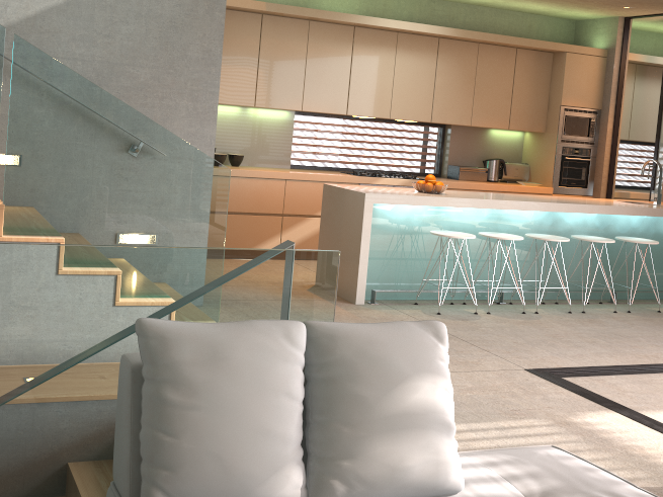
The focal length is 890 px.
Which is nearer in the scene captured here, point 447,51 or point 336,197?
point 336,197

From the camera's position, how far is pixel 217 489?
2.33m

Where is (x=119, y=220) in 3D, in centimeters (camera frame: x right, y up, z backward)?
(-119, 16, -500)

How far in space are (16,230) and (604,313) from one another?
16.9 ft

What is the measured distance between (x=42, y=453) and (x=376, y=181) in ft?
22.5

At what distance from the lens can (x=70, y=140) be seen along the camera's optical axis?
4.80m

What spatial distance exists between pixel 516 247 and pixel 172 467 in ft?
20.2

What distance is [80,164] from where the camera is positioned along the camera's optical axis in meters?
4.85

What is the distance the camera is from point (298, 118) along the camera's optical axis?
981 centimetres

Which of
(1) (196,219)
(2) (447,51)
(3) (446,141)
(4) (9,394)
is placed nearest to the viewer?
(4) (9,394)

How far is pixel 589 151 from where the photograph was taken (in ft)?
34.9

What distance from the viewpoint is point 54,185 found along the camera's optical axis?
4.81 m

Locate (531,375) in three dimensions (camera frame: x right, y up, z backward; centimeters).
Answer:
(122, -77, -563)

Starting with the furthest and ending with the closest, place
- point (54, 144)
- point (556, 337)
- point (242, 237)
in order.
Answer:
1. point (242, 237)
2. point (556, 337)
3. point (54, 144)

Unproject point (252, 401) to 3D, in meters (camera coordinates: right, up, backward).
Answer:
(-0.21, -0.40, -2.38)

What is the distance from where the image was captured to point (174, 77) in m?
6.32

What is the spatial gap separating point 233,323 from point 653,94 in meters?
9.97

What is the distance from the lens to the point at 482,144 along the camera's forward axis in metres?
10.7

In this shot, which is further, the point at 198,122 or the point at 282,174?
the point at 282,174

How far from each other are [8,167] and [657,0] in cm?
697

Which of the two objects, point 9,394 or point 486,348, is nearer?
point 9,394

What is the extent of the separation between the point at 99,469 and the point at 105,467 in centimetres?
2

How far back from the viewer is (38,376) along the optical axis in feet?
9.32
